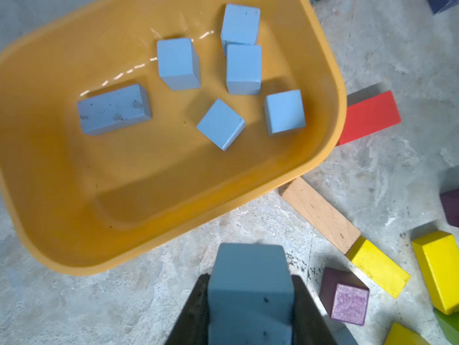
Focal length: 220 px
With x increasing rightward, is the step dx from the yellow tray near column 102, row 197 to the image centre positive?
(A) no
(B) yes
Answer: (B)
Counting pixel columns from the left edge, does the blue block near column 119, row 108 come after the middle column?
(A) no
(B) yes
Answer: (A)
